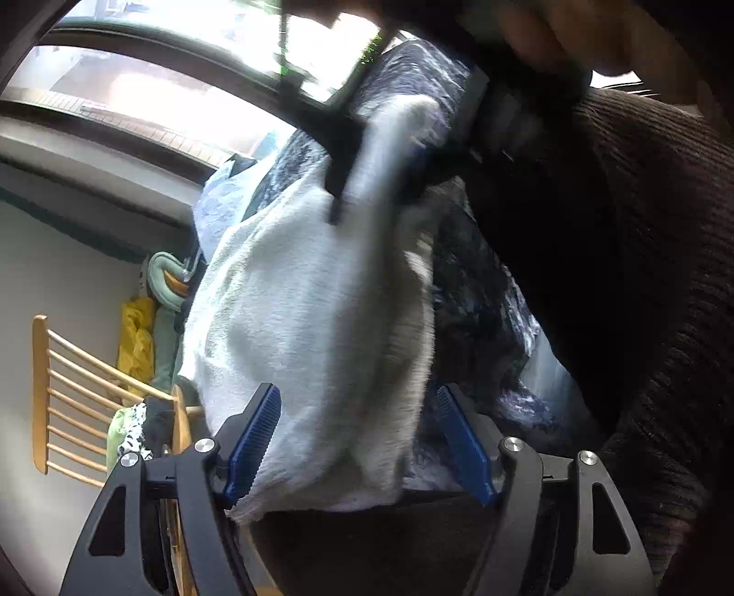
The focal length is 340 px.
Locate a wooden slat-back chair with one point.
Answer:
[46, 389]

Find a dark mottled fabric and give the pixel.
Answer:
[477,298]

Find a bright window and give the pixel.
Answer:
(183,91)

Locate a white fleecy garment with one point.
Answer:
[312,321]

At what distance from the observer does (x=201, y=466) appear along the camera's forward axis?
0.06 m

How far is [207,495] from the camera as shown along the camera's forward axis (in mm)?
53

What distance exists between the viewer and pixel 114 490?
0.158 ft

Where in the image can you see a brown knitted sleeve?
[642,275]

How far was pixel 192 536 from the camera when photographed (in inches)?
1.70

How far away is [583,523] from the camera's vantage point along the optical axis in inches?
1.73
